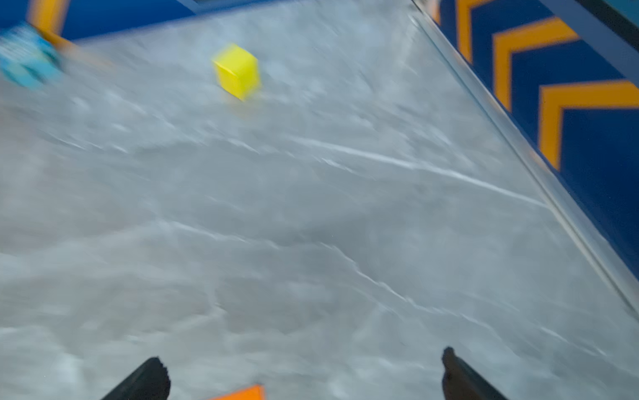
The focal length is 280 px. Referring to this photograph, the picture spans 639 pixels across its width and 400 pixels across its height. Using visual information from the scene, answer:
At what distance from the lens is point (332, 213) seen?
0.771ft

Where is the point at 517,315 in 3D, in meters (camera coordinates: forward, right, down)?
(0.204, 0.139, 0.076)

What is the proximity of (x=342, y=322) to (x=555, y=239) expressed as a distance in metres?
0.181

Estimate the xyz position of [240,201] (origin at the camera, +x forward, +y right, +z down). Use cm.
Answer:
(23.7, -6.8, 0.2)

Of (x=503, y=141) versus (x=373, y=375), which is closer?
(x=373, y=375)

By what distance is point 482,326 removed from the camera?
200 mm

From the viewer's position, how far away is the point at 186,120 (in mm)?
275

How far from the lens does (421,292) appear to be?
209mm

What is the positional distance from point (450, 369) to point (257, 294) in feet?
0.466

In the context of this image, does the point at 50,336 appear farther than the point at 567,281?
No

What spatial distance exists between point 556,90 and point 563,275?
0.180 metres

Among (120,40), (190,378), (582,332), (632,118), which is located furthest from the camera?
(120,40)

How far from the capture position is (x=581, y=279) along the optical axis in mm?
218

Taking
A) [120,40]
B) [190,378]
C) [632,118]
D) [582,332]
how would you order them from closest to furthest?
1. [190,378]
2. [582,332]
3. [632,118]
4. [120,40]

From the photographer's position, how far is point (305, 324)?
19.5 cm

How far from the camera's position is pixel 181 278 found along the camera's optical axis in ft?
0.673

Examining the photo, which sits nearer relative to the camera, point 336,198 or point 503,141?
point 336,198

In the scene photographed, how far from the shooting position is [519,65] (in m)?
0.329

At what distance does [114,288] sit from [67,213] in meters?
0.083

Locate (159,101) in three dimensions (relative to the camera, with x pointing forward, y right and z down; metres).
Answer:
(0.286, -0.167, -0.095)

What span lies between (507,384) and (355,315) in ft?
0.333

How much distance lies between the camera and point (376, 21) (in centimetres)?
35.7

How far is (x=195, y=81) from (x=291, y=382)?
285 mm
